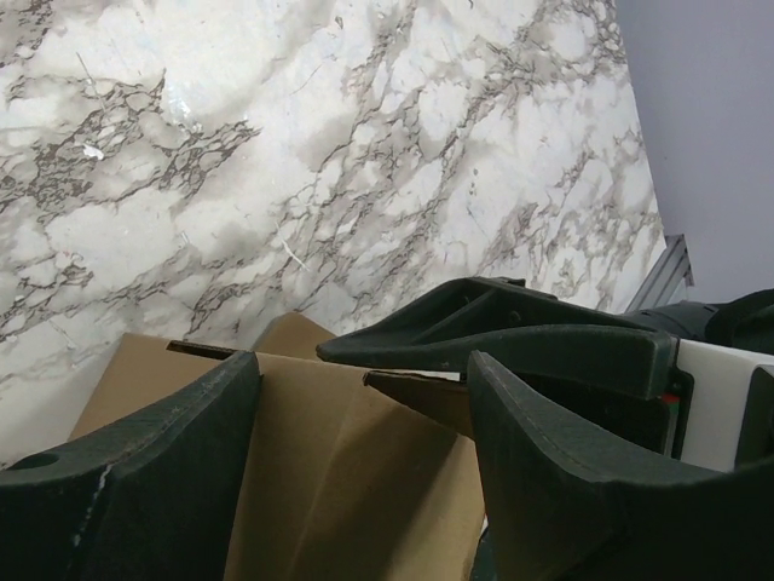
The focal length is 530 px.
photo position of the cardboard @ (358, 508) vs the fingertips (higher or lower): Lower.
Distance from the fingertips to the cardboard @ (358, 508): 4 cm.
